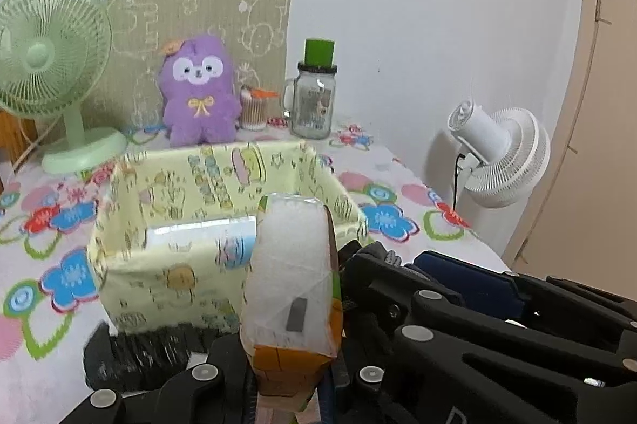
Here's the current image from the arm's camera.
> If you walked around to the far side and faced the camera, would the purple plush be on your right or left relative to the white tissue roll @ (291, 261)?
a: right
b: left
a
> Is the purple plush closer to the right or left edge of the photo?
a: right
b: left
b
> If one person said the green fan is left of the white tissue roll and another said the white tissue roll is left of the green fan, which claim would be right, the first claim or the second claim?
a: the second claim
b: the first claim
b
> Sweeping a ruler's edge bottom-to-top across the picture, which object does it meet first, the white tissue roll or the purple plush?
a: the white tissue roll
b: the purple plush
a
